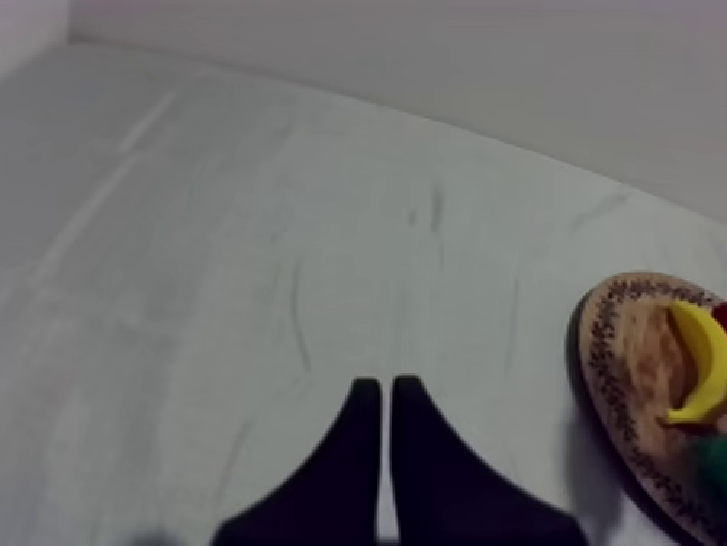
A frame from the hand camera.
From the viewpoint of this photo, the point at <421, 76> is 63 centimeters away.
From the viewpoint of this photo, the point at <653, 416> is 38 centimeters away.
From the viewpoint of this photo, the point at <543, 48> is 59 centimeters away.
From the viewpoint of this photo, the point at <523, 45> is 60 centimeters away.
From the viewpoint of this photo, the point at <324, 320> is 38 centimeters away.
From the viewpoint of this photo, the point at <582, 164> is 67 centimeters away.
